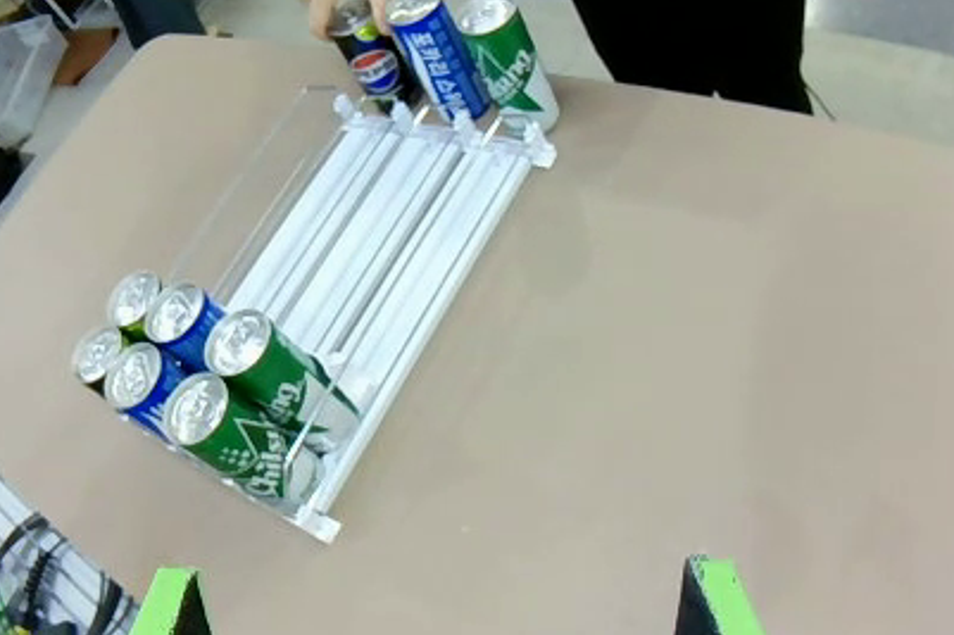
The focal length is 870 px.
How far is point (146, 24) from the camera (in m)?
2.514
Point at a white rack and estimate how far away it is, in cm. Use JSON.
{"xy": [369, 241], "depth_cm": 76.3}
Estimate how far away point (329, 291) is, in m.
0.748
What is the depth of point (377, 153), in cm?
81.9
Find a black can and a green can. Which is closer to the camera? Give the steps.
Black can: at (379, 67), depth ≈ 79.7 cm
Green can: at (496, 32), depth ≈ 66.6 cm
Compare the depths: 66.6 < 79.7
Answer: green can
